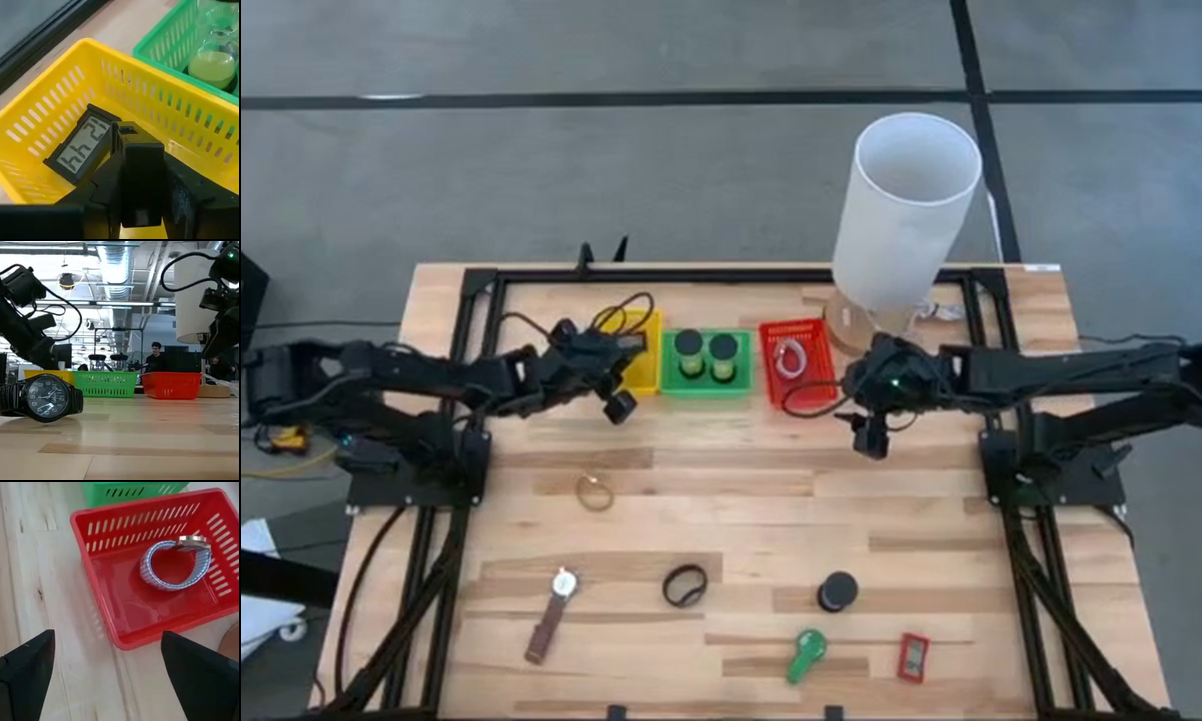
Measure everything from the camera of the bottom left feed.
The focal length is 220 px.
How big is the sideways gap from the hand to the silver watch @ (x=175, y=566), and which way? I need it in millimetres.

Estimate: 83 millimetres right.

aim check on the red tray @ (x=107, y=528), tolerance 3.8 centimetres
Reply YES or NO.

NO

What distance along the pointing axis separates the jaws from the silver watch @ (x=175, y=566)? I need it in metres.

Still 0.136 metres.

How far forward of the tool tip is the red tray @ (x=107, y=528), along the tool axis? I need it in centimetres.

Looks like 10.9 centimetres.

